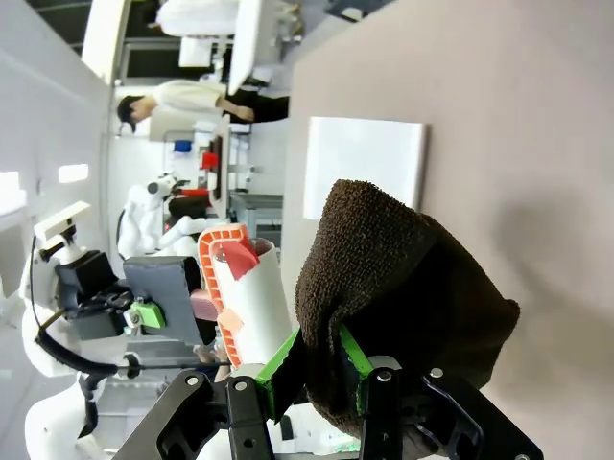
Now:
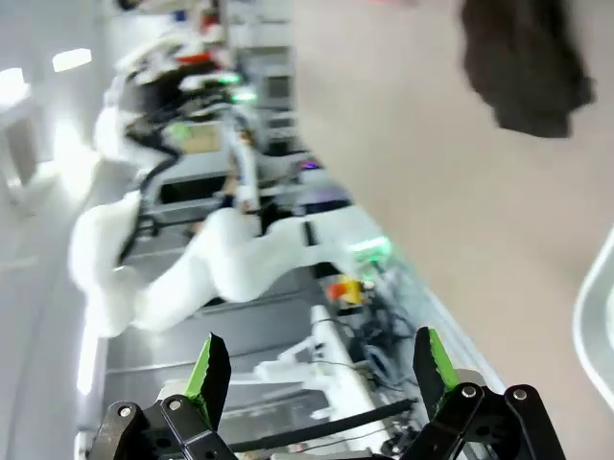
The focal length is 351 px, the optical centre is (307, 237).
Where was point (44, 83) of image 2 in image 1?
[40, 193]
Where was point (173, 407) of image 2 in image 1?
on the gripper
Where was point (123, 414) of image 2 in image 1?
on the gripper
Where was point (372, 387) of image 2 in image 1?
out of view
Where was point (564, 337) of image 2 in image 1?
out of view
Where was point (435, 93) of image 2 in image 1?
hidden
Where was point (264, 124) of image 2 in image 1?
hidden
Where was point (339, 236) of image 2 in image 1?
[320, 434]
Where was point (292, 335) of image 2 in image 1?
out of view
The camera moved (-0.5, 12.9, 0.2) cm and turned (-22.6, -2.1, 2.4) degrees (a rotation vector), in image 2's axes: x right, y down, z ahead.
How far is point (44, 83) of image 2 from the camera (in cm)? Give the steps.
Same point in image 1: (40, 193)
Lens distortion: too large to triangulate
Depth ≈ 240.1 cm
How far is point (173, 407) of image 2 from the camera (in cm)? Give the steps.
Same point in image 1: it moves with the camera, so can't triangulate
Depth ≈ 9.2 cm
